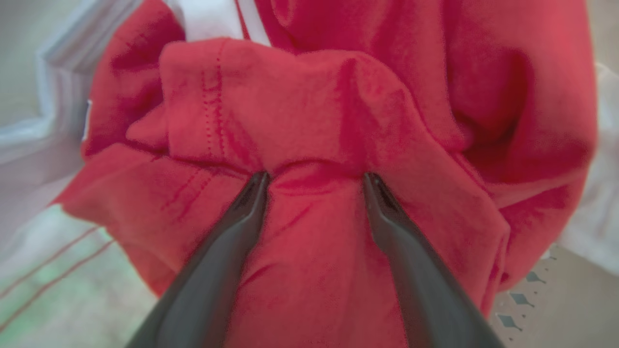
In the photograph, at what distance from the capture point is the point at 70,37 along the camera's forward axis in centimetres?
6.9

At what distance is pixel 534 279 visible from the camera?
0.11 metres

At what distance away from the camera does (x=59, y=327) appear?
0.296ft

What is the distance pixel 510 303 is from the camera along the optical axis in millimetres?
115

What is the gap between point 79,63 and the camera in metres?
0.07

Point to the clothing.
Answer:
[314, 96]

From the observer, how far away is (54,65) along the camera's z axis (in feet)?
0.22

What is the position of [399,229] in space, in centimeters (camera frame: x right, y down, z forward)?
(2.9, 2.0, 7.5)

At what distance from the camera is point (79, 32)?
7.0cm

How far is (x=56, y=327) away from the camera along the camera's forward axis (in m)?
0.09

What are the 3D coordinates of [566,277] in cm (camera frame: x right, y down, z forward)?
(11.9, 5.1, 10.2)
